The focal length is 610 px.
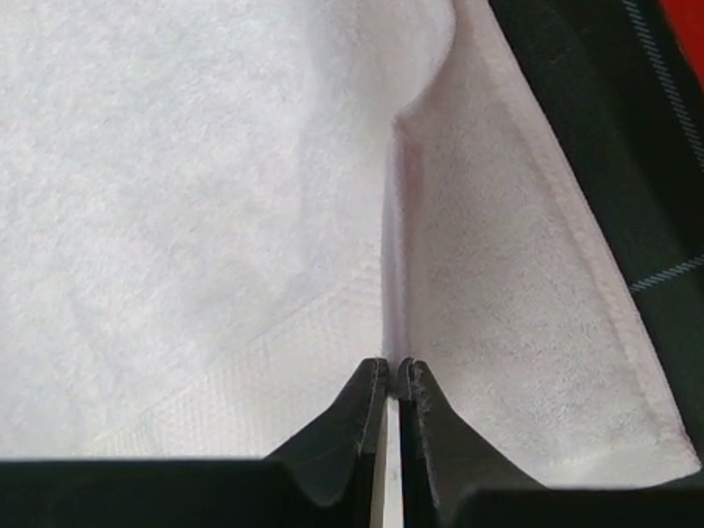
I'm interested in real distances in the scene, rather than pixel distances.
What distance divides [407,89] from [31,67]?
17.0 centimetres

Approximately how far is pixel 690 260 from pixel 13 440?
34.0cm

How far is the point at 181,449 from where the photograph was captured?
0.288m

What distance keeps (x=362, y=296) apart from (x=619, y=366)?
9.7 centimetres

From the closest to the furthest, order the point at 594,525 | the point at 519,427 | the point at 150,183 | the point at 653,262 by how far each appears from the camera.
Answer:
the point at 594,525, the point at 653,262, the point at 519,427, the point at 150,183

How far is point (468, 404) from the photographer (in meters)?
0.225

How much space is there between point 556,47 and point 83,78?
19.0 cm

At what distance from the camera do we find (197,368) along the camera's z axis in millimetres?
279

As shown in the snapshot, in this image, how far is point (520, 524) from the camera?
0.034m

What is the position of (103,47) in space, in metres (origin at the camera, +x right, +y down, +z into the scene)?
(-0.099, -0.086, 0.258)

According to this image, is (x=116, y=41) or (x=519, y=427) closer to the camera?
(x=519, y=427)

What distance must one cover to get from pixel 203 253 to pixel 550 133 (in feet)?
0.488

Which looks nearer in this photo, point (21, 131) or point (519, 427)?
point (519, 427)

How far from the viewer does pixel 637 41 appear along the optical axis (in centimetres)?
17.9

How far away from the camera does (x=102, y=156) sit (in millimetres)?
271

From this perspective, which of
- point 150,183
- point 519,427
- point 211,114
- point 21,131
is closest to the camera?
point 519,427

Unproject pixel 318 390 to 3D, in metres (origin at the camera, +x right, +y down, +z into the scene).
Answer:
(-0.014, 0.052, 0.252)

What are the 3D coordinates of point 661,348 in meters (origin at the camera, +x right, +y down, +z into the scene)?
(0.104, 0.028, 0.195)

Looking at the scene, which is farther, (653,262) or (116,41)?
(116,41)

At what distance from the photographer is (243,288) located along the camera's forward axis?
0.260 meters

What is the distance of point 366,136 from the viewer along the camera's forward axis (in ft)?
0.707

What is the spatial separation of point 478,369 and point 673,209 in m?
0.086

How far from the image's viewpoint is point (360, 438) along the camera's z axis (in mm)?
95
